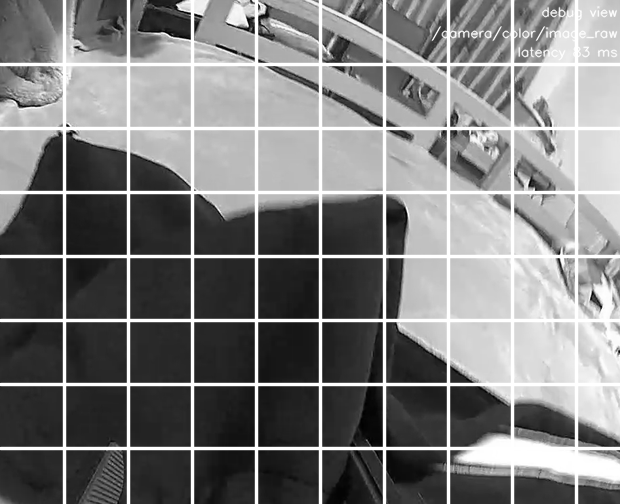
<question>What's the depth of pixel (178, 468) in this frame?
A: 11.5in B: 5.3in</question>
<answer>B</answer>
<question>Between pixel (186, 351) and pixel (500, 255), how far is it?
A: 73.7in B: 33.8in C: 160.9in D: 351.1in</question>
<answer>B</answer>
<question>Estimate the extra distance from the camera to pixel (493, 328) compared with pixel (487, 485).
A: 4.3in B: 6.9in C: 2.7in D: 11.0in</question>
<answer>D</answer>
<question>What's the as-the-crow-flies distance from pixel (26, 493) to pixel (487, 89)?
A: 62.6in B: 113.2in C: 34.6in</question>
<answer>B</answer>
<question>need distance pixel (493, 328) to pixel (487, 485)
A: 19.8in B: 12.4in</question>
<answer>B</answer>
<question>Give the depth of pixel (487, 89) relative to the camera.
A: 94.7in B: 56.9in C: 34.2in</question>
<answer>A</answer>
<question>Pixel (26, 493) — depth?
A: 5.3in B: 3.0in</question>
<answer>A</answer>
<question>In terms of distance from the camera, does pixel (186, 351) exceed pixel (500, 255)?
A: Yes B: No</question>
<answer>B</answer>
